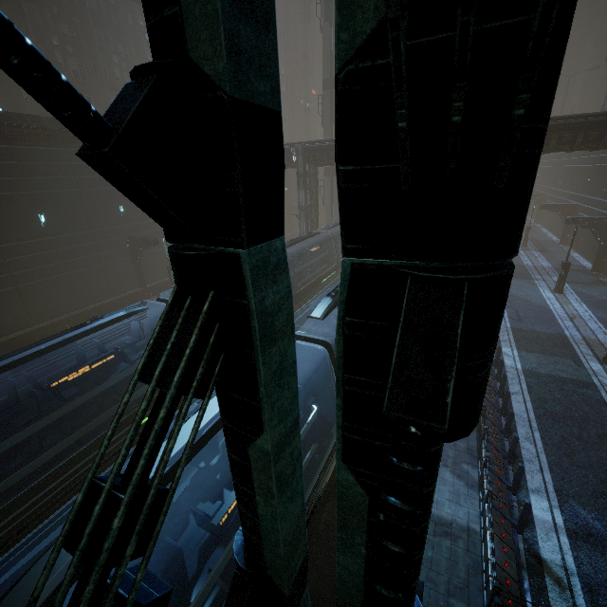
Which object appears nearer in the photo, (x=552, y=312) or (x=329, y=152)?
(x=552, y=312)

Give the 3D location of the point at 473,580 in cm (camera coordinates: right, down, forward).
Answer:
(418, 681, 745)

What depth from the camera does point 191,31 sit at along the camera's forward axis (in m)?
0.99

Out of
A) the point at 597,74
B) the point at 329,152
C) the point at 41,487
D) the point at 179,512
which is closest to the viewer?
the point at 179,512

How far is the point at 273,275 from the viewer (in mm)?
1413

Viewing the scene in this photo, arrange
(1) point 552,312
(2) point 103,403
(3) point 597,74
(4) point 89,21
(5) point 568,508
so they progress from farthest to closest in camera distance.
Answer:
(3) point 597,74, (4) point 89,21, (1) point 552,312, (2) point 103,403, (5) point 568,508

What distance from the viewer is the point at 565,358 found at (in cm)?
1583

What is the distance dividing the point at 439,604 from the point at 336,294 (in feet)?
28.4

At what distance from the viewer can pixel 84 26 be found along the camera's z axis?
102 ft

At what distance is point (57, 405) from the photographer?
9445 millimetres

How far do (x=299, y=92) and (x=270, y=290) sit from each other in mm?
83321

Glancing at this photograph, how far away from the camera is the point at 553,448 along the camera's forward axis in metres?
10.8

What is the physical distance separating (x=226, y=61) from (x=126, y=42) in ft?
166

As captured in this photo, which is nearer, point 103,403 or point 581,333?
point 103,403

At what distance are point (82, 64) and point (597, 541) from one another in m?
51.0

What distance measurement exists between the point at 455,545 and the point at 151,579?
979cm

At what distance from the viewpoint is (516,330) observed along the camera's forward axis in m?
18.7

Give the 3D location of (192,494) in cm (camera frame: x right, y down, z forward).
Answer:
(-233, 399, 634)

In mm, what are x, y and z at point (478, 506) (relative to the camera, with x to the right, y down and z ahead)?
(5225, 6075, 9062)

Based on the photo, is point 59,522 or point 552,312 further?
point 552,312

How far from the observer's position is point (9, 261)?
2052cm

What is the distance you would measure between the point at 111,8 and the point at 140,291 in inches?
1307

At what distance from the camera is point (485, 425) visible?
1044 centimetres
